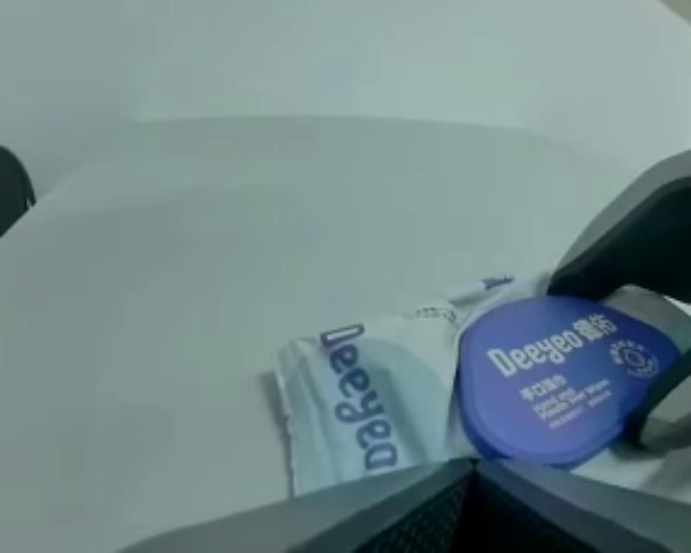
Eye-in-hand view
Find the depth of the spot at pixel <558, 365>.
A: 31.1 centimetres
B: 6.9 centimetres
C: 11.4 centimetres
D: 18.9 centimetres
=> C
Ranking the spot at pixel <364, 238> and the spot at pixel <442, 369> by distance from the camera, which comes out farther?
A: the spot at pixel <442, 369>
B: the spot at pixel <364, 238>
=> B
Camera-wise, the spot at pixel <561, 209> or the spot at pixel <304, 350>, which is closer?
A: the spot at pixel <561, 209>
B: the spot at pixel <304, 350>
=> B
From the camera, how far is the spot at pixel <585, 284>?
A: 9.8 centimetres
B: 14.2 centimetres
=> B
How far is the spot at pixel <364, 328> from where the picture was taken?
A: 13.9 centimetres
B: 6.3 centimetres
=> A
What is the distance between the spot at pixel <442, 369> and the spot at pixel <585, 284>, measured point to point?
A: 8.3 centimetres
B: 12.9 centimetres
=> A
